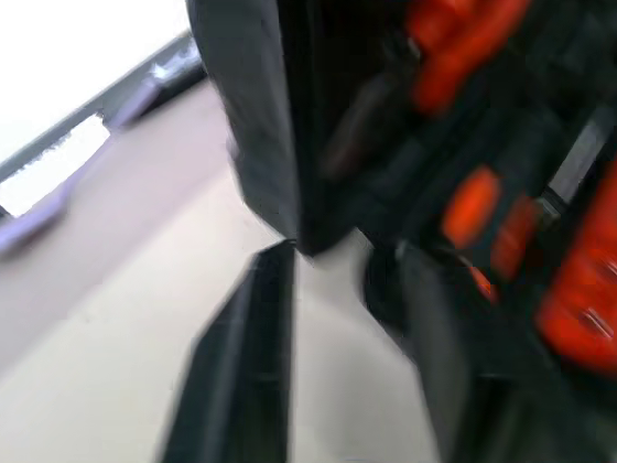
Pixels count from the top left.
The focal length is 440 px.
[INFO] point x=510, y=211 z distance from camera (centimetres): 11
[INFO] camera depth of point x=227, y=344 (centimetres): 7
[INFO] depth order point x=244, y=325 vs point x=380, y=192 - farther: point x=380, y=192
[INFO] lens-to-point x=387, y=193 distance (centimetres): 12
[INFO] point x=465, y=176 distance from viewpoint (centimetres): 12
